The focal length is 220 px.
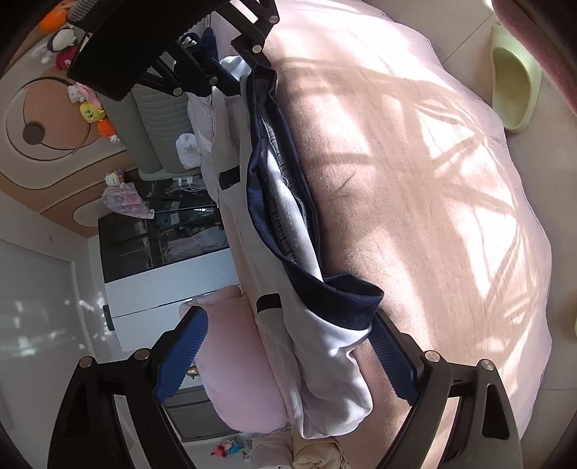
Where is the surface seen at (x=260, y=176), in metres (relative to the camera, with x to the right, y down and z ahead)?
(-0.014, -0.040, 0.123)

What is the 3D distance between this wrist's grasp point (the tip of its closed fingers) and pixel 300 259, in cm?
3.6

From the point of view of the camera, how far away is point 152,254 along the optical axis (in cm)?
203.9

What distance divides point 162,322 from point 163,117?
6.033 feet

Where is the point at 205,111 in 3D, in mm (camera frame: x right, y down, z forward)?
(-287, -487, 653)

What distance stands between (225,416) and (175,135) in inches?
62.79

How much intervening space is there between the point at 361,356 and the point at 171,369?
0.089 meters

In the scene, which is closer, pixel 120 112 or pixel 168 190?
pixel 120 112

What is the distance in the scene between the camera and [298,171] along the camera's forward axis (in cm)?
12.1

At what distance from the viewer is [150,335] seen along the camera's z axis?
183.0 cm

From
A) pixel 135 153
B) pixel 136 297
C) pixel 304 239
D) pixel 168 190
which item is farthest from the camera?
pixel 168 190

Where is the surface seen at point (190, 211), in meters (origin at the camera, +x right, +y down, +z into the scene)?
(-1.033, -0.383, 2.238)

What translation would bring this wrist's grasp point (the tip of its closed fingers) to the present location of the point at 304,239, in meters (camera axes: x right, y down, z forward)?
(0.010, -0.038, -0.020)

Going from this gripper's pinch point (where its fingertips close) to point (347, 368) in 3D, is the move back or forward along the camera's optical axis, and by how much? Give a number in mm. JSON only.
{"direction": "back", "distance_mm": 38}

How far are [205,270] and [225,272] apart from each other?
0.208 metres

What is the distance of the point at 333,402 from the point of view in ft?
0.313

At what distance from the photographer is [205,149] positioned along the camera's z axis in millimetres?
871

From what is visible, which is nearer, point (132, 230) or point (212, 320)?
point (212, 320)

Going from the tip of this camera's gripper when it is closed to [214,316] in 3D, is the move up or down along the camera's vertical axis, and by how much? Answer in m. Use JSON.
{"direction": "down", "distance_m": 0.277}

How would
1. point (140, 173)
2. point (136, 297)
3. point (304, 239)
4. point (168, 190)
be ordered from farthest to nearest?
1. point (168, 190)
2. point (136, 297)
3. point (140, 173)
4. point (304, 239)

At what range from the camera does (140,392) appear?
0.046m

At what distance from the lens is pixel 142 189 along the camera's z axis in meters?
2.007

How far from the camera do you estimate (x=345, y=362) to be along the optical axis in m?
0.093

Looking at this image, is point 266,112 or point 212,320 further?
point 212,320

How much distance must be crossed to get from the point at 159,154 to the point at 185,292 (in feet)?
4.353

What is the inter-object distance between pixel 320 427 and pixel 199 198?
2495 millimetres

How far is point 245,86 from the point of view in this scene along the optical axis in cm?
12.8
